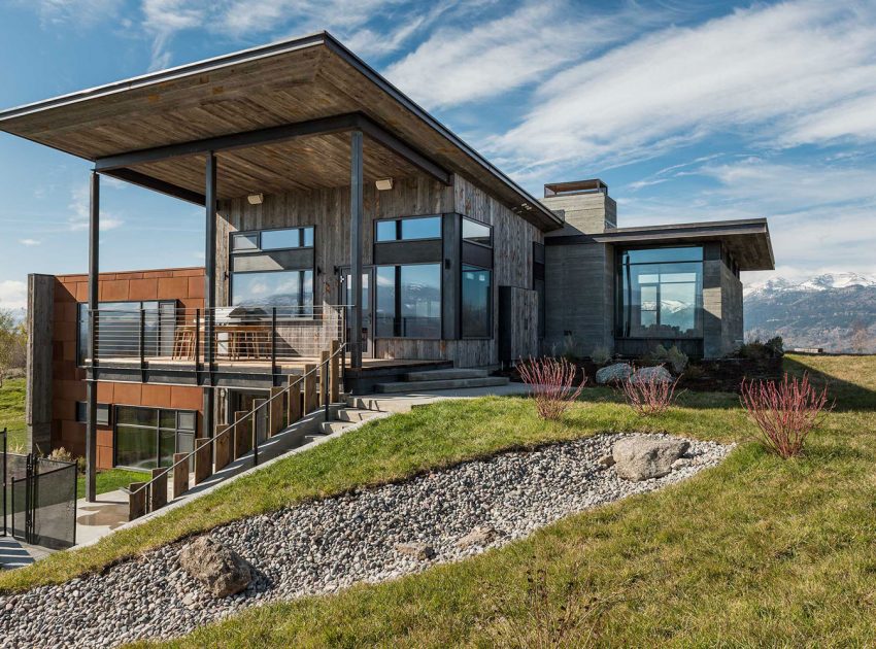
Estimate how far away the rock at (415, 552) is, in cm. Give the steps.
Endpoints: (396, 550), (435, 552)
Real span ≈ 31.1 cm
Span in the image = √((435 - 396)² + (552 - 550)²) = 39 px
Focal length ≈ 590 px
Depth = focal length · real span / span in the image = 590 · 31.1 / 39 = 470.5 cm
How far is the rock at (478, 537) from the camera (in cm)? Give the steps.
Endpoints: (458, 540), (495, 535)
Real span ≈ 30.7 cm
Span in the image = √((495 - 458)² + (540 - 535)²) = 37 px
Depth = focal length · real span / span in the image = 590 · 30.7 / 37 = 489.5 cm
